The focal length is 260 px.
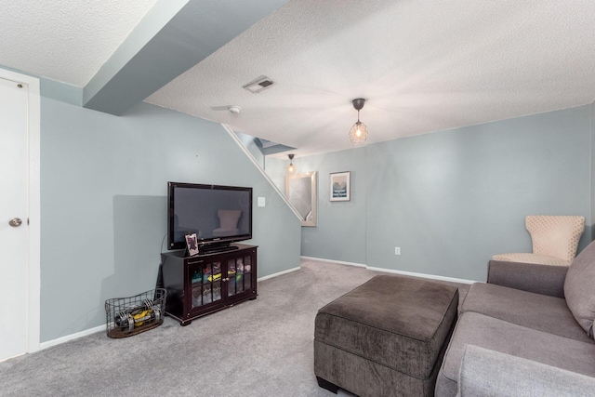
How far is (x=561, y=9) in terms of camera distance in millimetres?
1418

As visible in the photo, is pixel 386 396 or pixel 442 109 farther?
pixel 442 109

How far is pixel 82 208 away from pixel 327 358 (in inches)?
89.8

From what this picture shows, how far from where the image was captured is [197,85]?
91.0 inches

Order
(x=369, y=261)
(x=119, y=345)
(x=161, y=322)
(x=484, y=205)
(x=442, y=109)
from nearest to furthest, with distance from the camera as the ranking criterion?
(x=119, y=345)
(x=161, y=322)
(x=442, y=109)
(x=484, y=205)
(x=369, y=261)

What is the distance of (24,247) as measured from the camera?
1952mm

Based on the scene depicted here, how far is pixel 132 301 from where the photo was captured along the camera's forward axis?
248 cm

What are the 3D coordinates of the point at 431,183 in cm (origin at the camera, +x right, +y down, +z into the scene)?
(197, -22, 380)

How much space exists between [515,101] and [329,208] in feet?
10.3

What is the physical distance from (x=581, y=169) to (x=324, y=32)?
3270 millimetres

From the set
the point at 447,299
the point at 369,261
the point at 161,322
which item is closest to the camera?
the point at 447,299

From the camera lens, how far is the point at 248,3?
42.0 inches

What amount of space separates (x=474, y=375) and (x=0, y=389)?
2513 millimetres

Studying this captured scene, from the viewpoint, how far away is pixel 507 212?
325cm

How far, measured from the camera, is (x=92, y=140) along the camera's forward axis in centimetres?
227

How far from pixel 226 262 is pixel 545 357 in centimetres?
241

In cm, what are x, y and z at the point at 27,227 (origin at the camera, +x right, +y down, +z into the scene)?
(-204, 22, 196)

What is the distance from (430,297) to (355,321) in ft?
2.01

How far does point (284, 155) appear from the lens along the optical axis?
17.9 ft

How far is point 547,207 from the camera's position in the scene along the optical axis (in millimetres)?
3014

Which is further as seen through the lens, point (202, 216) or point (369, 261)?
point (369, 261)

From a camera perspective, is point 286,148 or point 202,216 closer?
point 202,216

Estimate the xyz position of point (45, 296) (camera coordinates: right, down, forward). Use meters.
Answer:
(-1.97, 0.76, 2.03)
